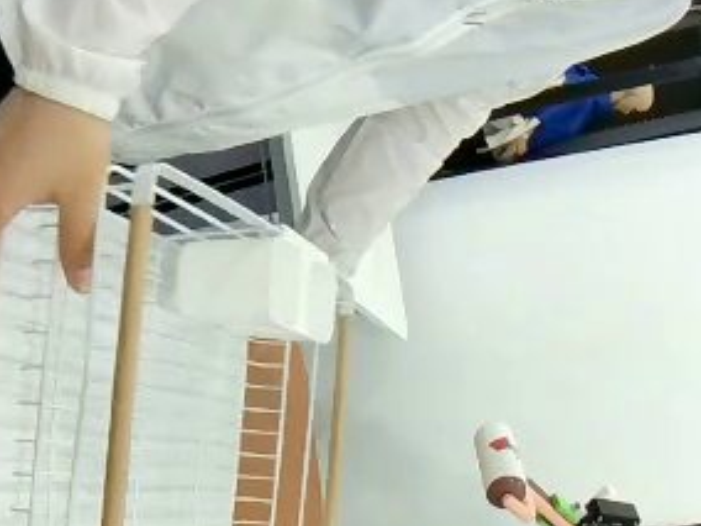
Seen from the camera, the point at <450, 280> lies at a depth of 218 cm.
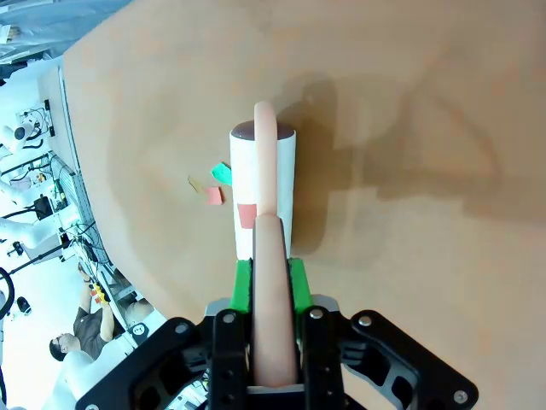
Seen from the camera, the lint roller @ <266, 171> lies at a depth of 17 cm.
